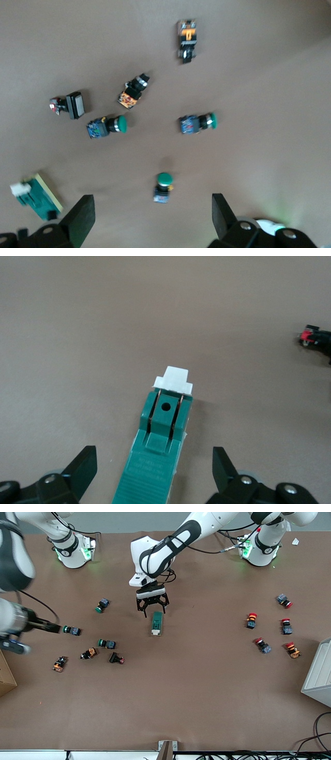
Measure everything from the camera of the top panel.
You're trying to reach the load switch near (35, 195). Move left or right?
left
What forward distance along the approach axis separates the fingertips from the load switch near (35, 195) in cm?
28.5
